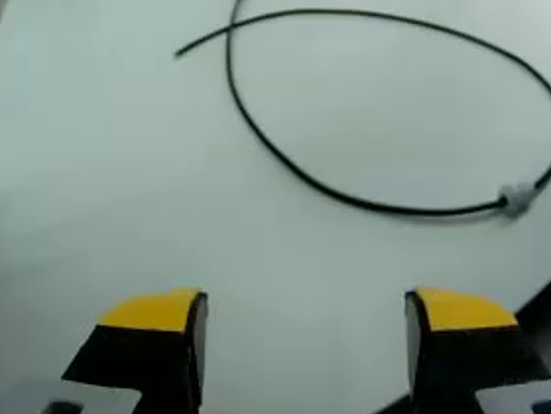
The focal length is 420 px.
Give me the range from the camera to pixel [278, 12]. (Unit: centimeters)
Maybe 54.4 cm.
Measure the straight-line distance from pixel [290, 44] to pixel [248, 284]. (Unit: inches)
I'd say 12.6 in.
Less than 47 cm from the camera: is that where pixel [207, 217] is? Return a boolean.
true
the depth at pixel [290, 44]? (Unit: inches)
The depth is 19.2 in.
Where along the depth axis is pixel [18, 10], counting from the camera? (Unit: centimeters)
The camera is 71.0 cm from pixel [18, 10].
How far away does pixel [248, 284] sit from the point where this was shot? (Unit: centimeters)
The camera is 30.2 cm from pixel [248, 284].
